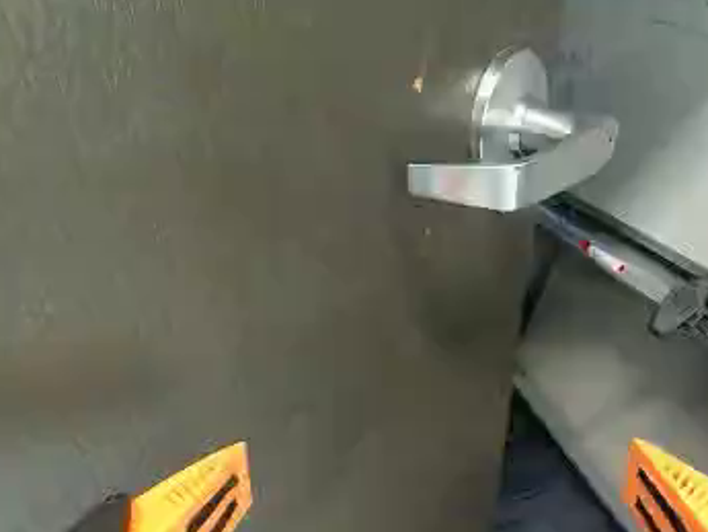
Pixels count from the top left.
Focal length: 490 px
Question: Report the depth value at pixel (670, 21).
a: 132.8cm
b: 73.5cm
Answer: b

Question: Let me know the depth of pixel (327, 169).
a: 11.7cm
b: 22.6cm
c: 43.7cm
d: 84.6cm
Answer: b

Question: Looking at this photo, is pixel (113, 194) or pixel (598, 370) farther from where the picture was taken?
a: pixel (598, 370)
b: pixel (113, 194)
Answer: a

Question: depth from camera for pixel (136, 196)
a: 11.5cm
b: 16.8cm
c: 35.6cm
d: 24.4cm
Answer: b

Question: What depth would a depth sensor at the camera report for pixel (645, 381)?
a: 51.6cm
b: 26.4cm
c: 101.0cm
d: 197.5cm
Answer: c

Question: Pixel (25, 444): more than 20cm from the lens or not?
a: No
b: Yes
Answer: a

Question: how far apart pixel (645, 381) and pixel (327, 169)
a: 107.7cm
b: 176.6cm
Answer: a

